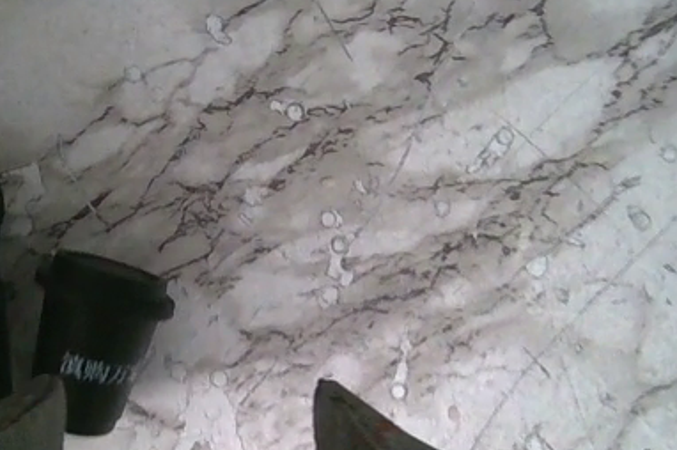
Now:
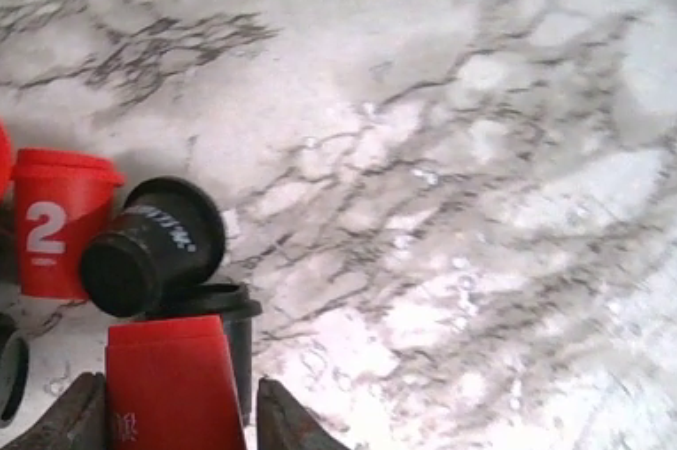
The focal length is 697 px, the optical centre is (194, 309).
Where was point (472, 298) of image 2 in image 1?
[345, 264]
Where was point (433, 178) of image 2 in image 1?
[297, 111]
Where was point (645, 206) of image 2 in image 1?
[586, 136]
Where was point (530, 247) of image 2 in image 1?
[426, 195]
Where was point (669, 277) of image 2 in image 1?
[612, 227]
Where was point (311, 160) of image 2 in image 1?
[134, 96]
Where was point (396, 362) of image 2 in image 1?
[245, 345]
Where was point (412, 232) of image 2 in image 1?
[267, 183]
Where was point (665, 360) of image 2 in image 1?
[600, 333]
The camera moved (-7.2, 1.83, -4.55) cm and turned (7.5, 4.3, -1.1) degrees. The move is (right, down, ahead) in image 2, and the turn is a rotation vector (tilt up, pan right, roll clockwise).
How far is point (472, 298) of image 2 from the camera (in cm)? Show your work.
Match in image 1: (345, 264)
Lens distortion: small
Without the rotation = (345, 264) rotated by (-7.5, -4.3, 1.1) degrees = (291, 358)
Disparity in x = 291 - 472 = -181 px
Pixels from centre = 291 - 194 = 97 px
Depth = (focal length × move right - pixels from centre × move ahead) / disparity = (697 × (-7.2) - 97 × (-4.55)) / (-181) = (-5018.4 - (-441.35)) / (-181) = -4577.05 / (-181) = 25.3 cm
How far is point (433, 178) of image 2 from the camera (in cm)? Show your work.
Match in image 1: (297, 111)
Lens distortion: small
Without the rotation = (297, 111) rotated by (-7.5, -4.3, 1.1) degrees = (245, 209)
Disparity in x = 245 - 433 = -188 px
Pixels from centre = 245 - 194 = 51 px
Depth = (focal length × move right - pixels from centre × move ahead) / disparity = (697 × (-7.2) - 51 × (-4.55)) / (-188) = (-5018.4 - (-232.05)) / (-188) = -4786.35 / (-188) = 25.5 cm
